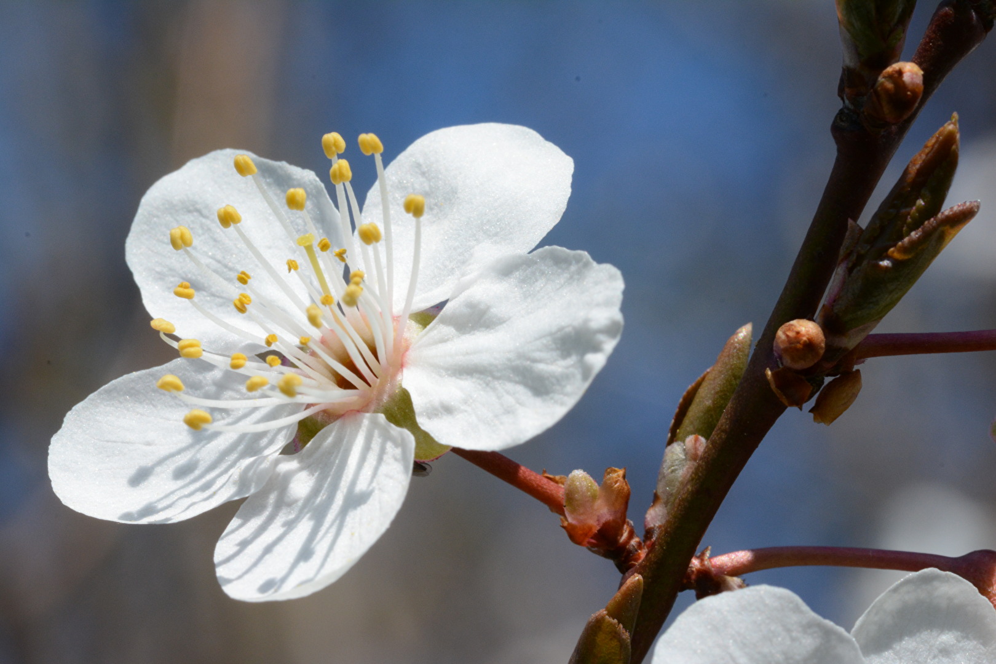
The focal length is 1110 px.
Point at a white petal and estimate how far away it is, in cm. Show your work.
Location: (160, 449)
Edges: (49, 465), (294, 427)
Size in the image = √((294 − 49)² + (465 − 427)²) = 248 px
Real size ≈ 1.0 cm
Distance from the camera = focal length × real size ÷ size in the image = 1110 × 1.0 ÷ 248 = 4.5 cm
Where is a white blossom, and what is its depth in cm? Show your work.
Location: (335, 343)
Edges: (65, 503), (567, 196)
Size in the image = √((567 − 65)² + (503 − 196)²) = 588 px
Real size ≈ 2.4 cm
Distance from the camera = focal length × real size ÷ size in the image = 1110 × 2.4 ÷ 588 = 4.5 cm
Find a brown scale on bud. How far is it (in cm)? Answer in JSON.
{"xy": [602, 517], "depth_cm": 4.1}
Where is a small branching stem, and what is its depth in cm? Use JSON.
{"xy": [827, 559], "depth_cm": 3.9}
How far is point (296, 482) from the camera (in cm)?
4.3
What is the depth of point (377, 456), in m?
0.042
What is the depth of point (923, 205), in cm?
3.4
